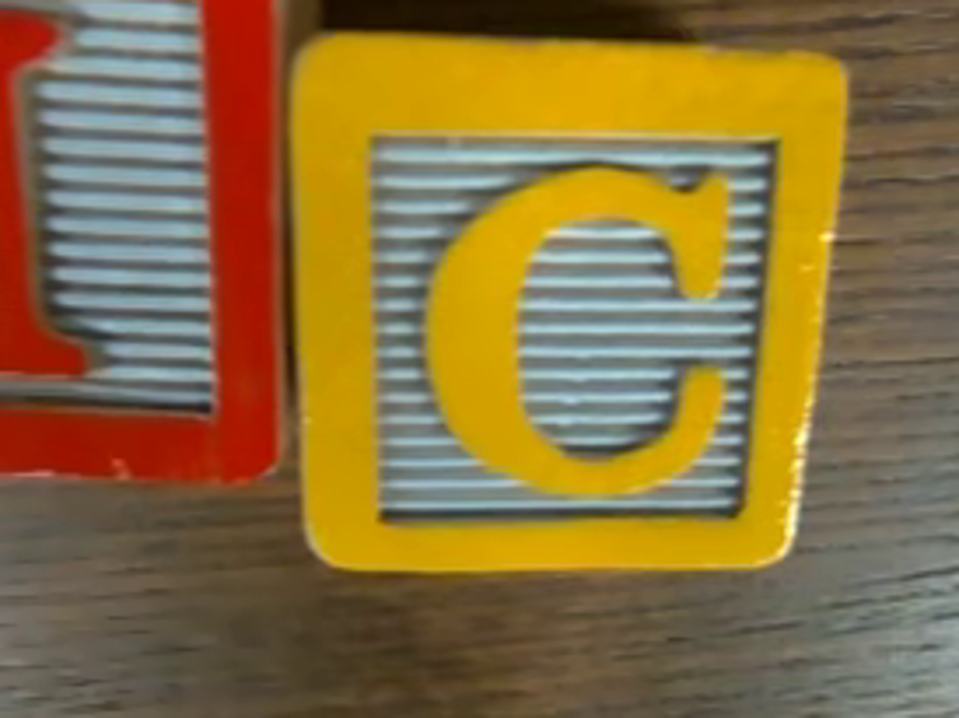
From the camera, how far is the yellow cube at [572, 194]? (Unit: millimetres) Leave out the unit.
61
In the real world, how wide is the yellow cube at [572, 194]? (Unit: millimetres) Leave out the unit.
29
